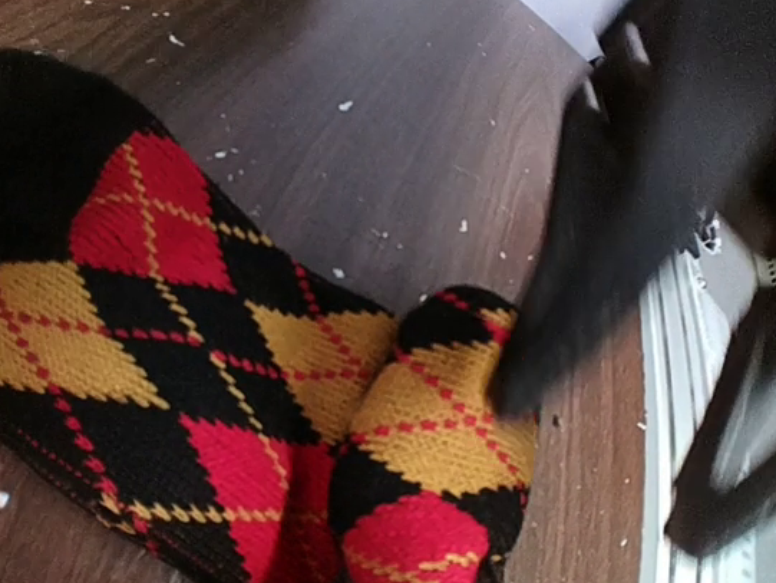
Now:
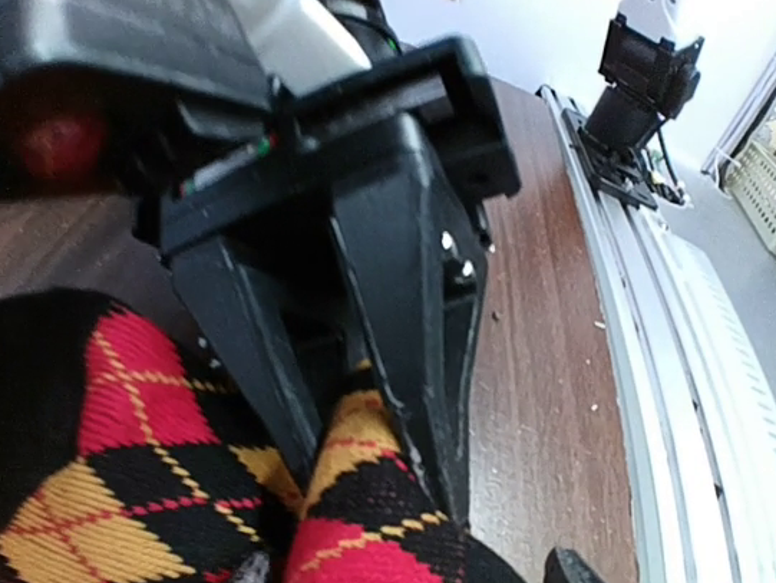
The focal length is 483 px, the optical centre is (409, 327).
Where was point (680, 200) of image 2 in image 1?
[710, 244]
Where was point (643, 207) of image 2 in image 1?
[685, 255]
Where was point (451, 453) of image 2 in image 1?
moved
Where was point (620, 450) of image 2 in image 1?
out of view
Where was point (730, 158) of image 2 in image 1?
hidden
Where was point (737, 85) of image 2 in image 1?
out of view
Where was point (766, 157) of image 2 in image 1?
out of view
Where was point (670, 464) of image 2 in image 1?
out of view
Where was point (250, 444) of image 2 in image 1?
on the gripper
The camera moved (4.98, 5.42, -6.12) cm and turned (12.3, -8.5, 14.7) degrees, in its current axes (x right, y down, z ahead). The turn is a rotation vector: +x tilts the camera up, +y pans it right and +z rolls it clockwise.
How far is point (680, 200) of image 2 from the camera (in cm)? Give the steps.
Match in image 1: (710, 244)
Lens distortion: too large to triangulate
Estimated depth ≈ 43.1 cm
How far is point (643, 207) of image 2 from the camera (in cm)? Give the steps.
Match in image 1: (685, 255)
Lens distortion: too large to triangulate
Estimated depth ≈ 36.4 cm
